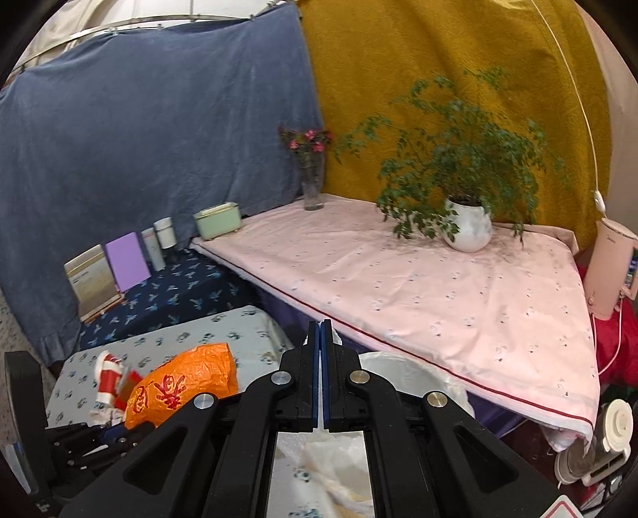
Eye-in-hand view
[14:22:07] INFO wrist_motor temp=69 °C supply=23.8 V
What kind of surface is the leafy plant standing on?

A ledge covered with a pink patterned cloth

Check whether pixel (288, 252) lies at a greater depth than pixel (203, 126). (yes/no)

No

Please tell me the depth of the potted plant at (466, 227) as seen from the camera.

That's 56.6 centimetres.

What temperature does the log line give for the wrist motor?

The log gives a wrist motor temperature of 69 °C.

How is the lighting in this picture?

The scene is brightly and fairly evenly lit, with dark corners at the edge of the wide-angle view.

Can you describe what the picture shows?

A black gripper reaches toward a cloth-covered area with a leafy plant in a white pot, a vase of flowers, an orange plastic bag and various containers, in front of blue and mustard-yellow hanging fabric.

